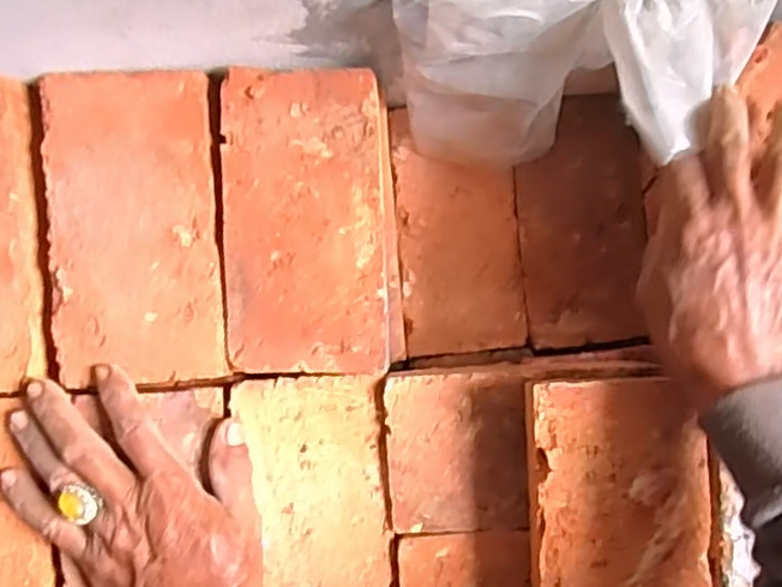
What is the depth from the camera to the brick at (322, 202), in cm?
48.6
